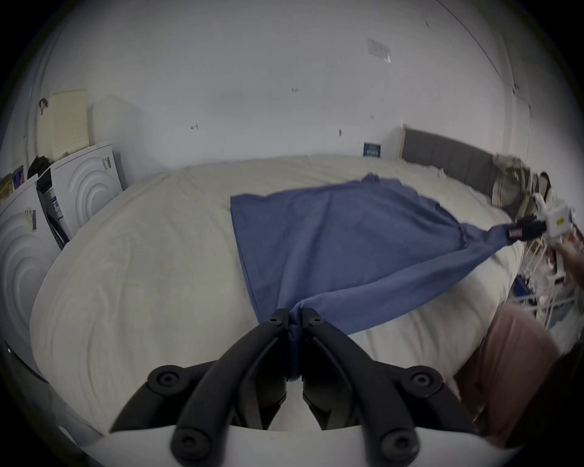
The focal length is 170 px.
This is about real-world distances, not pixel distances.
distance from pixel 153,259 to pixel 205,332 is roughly 0.191 metres
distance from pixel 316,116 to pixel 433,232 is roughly 1.041 metres
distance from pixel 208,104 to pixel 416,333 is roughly 1.286 metres
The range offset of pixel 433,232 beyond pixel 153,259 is 0.068 metres.
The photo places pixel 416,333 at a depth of 0.157 metres.
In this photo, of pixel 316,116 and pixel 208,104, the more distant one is pixel 316,116.
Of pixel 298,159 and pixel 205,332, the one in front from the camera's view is pixel 205,332.
